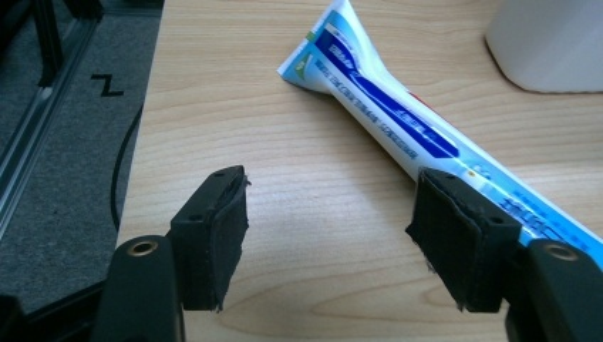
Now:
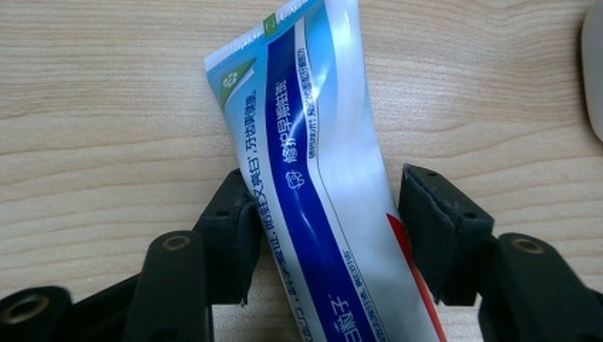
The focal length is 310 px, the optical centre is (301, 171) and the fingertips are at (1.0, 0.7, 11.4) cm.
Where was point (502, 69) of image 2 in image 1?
[450, 57]
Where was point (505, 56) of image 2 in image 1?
[450, 52]
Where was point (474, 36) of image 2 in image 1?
[431, 45]
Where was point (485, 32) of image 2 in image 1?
[437, 43]
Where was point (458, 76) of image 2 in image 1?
[428, 61]
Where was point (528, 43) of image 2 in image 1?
[460, 46]
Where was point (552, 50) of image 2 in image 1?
[474, 49]
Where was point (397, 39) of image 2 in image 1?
[390, 47]
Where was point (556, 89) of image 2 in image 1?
[482, 64]
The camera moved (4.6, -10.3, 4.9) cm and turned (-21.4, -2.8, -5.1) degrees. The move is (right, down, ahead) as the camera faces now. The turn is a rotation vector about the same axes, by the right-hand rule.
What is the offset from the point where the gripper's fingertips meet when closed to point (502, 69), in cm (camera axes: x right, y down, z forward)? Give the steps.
Same point in image 1: (450, 57)
Lens distortion: small
Without the rotation = (450, 57) rotated by (21.4, 2.8, 5.1) degrees = (528, -90)
Shift in y = -90 - 69 = -159 px
Pixels from centre = -90 - 171 = -261 px
Depth = (focal length * move down - pixels from centre * move ahead) / shift = (310 * (-10.3) - (-261) * 4.9) / (-159) = (-3193 - (-1278.9)) / (-159) = -1914.1 / (-159) = 12.0 cm
Right of the camera = (x - centre x) * depth / focal length = (502 - 301) * 12.0 / 310 = 7.8 cm
Down from the camera = (y - centre y) * depth / focal length = (69 - 171) * 12.0 / 310 = -3.9 cm
Offset = (right, down, depth) - fingertips = (7.8, -3.9, 12.0) - (1.0, 0.7, 11.4) = (6.8, -4.6, 0.6) cm
Between the fingers? no
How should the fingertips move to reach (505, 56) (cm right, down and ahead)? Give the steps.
Same point in image 1: (450, 52)
Lens distortion: small
Without the rotation = (450, 52) rotated by (21.4, 2.8, 5.1) degrees = (530, -98)
Shift in y = -98 - 56 = -154 px
Pixels from centre = -98 - 171 = -269 px
Depth = (focal length * move down - pixels from centre * move ahead) / shift = (310 * (-10.3) - (-269) * 4.9) / (-154) = (-3193 - (-1318.1)) / (-154) = -1874.9 / (-154) = 12.2 cm
Right of the camera = (x - centre x) * depth / focal length = (505 - 301) * 12.2 / 310 = 8.0 cm
Down from the camera = (y - centre y) * depth / focal length = (56 - 171) * 12.2 / 310 = -4.5 cm
Offset = (right, down, depth) - fingertips = (8.0, -4.5, 12.2) - (1.0, 0.7, 11.4) = (7.0, -5.2, 0.8) cm
Between the fingers? no
